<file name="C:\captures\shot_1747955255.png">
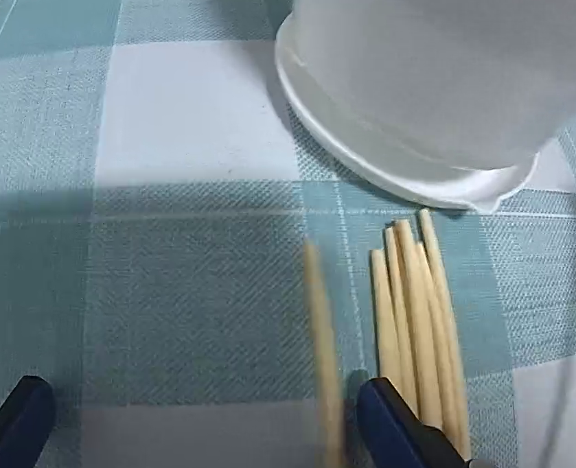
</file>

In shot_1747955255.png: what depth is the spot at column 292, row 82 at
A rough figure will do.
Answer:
Roughly 0.14 meters.
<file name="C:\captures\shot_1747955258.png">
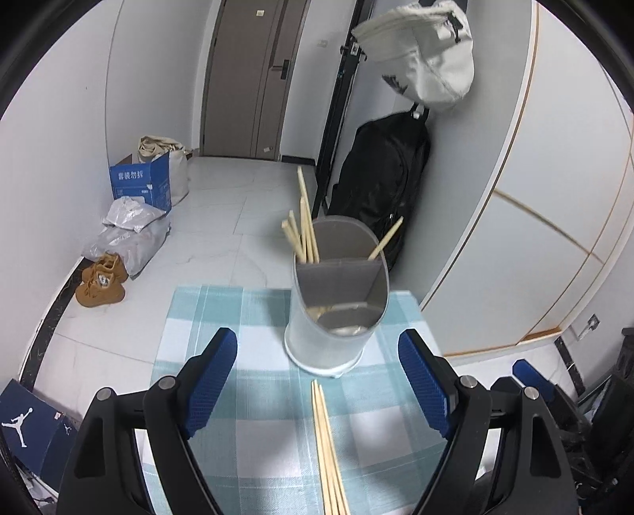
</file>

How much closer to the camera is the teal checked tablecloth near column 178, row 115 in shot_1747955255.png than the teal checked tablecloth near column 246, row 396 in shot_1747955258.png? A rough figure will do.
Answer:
0.12 meters.
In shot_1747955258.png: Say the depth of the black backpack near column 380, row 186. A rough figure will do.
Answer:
Roughly 0.47 meters.
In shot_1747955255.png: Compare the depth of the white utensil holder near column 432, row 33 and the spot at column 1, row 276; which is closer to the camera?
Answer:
The white utensil holder near column 432, row 33.
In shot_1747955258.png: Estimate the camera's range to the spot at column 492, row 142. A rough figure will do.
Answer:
Roughly 0.29 meters.
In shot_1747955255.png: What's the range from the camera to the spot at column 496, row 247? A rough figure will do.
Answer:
Roughly 0.15 meters.
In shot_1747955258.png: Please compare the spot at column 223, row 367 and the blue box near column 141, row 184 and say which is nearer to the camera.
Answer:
The spot at column 223, row 367.
